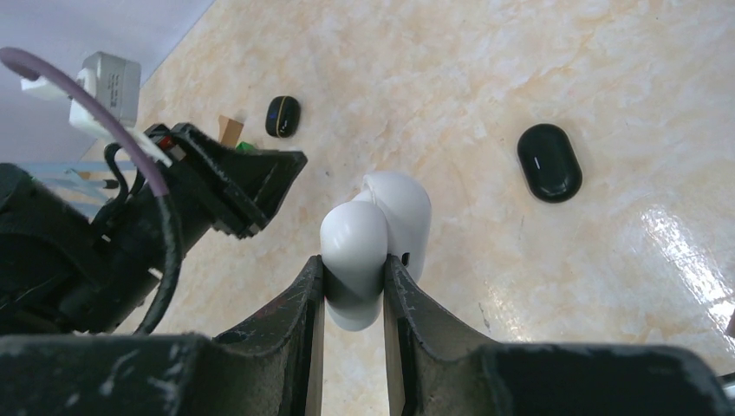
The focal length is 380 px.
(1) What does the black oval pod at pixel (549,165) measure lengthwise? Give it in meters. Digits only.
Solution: 0.066
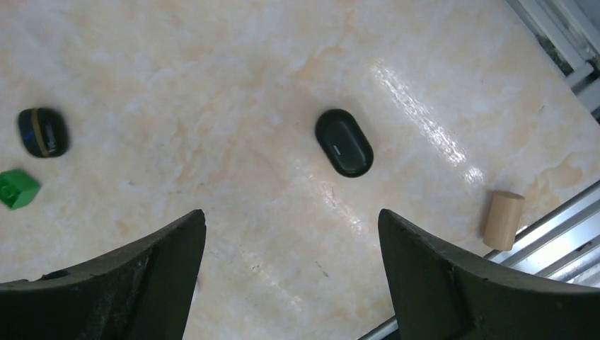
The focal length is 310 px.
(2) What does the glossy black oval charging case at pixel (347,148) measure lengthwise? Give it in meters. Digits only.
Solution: 0.066
